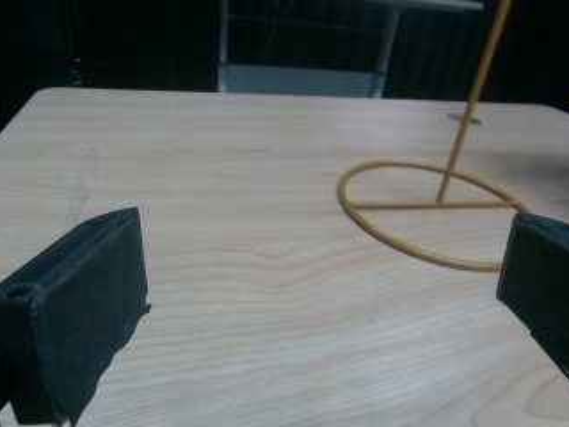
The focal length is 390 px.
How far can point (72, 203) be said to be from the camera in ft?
0.837

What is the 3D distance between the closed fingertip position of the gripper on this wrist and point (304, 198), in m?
0.185

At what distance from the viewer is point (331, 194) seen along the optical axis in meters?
0.308

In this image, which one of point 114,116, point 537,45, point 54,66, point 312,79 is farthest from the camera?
point 312,79

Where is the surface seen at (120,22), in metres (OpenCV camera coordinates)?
(-0.688, -0.801, 1.601)

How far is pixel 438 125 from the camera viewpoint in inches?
19.96

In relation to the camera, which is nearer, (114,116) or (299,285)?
(299,285)

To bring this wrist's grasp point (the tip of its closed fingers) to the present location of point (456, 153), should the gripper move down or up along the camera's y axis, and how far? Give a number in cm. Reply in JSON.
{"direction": "up", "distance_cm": 5.1}

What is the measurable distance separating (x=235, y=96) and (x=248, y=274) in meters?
0.361

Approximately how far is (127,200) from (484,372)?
0.773 feet

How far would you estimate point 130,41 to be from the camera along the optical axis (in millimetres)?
1610

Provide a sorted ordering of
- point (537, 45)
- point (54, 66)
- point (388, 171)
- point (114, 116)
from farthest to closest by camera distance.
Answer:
point (537, 45)
point (54, 66)
point (114, 116)
point (388, 171)

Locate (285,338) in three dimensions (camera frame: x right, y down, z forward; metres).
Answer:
(0.000, 0.058, 0.180)

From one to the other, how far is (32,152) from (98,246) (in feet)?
0.992

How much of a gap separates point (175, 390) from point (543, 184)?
388mm

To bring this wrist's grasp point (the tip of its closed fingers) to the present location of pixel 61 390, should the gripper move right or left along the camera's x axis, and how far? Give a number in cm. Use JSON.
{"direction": "left", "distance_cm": 4.7}

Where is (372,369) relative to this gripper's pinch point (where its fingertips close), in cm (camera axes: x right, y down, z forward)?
(2.8, 6.2, 5.8)

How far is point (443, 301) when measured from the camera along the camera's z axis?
21.4cm

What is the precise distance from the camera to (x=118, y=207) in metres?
0.259

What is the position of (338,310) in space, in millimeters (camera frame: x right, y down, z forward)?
(28, 50, 199)

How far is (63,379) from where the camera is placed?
2.43 inches

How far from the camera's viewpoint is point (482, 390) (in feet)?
0.548

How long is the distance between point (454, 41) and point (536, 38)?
3.349 ft

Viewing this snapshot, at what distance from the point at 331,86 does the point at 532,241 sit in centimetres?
186.0

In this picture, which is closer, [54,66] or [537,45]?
[54,66]

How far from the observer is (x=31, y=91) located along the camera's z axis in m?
1.210
